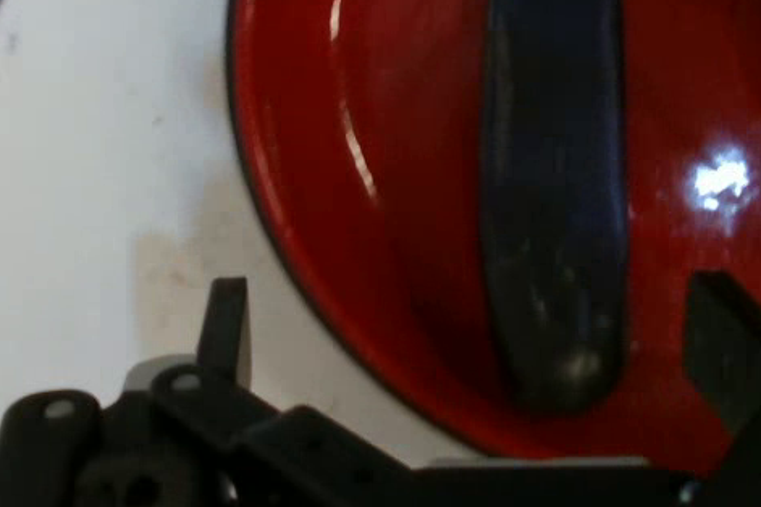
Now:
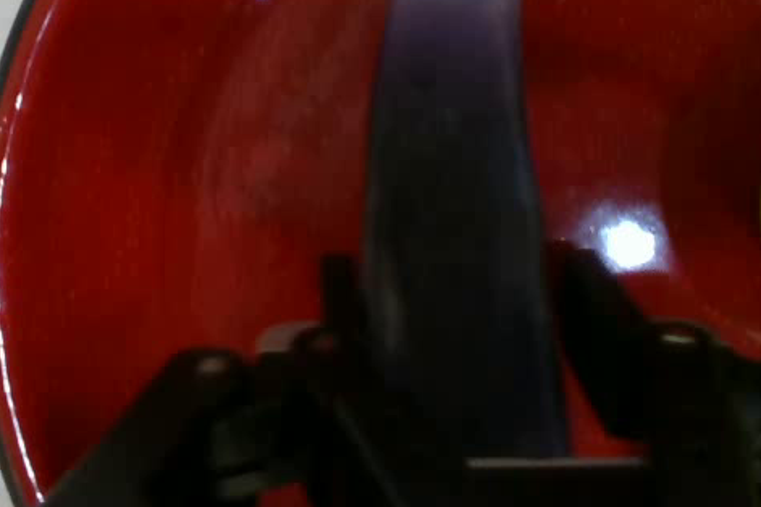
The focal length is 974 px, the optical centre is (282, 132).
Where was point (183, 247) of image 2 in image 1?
[362, 39]
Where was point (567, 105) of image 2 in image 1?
out of view
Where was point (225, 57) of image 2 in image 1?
out of view
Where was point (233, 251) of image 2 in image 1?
[398, 43]
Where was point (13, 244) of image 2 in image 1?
[253, 13]
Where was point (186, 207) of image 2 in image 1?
[366, 11]
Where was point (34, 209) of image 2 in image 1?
out of view
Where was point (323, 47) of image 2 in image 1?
out of view
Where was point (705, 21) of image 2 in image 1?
out of view
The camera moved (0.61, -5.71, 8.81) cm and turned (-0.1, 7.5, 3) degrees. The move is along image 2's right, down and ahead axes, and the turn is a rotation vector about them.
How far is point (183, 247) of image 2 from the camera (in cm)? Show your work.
Same point in image 1: (362, 39)
Lens distortion: small
With the camera's turn undone = (362, 39) rotated by (0.1, -7.5, -3) degrees = (229, 37)
Disparity in y = 37 - 247 = -210 px
Pixels from centre = 37 - 132 = -95 px
Depth = (focal length * move down - pixels from centre * move ahead) / disparity = (974 * (-5.71) - (-95) * 8.81) / (-210) = (-5561.54 - (-836.95)) / (-210) = -4724.59 / (-210) = 22.5 cm
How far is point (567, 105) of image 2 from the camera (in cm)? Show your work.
Same point in image 1: out of view, so can't triangulate
Estimated depth ≈ 21.7 cm
